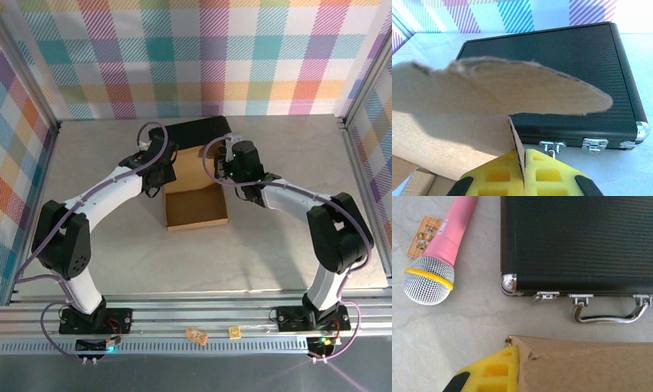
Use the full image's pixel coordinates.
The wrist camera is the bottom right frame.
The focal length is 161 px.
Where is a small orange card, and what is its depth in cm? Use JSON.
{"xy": [421, 233], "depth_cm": 20.7}
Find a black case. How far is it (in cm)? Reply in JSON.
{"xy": [575, 240], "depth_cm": 17.8}
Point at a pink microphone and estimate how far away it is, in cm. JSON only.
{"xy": [445, 249], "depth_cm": 18.5}
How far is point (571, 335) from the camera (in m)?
0.226
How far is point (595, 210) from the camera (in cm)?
18.8
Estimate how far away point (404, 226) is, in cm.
21.8
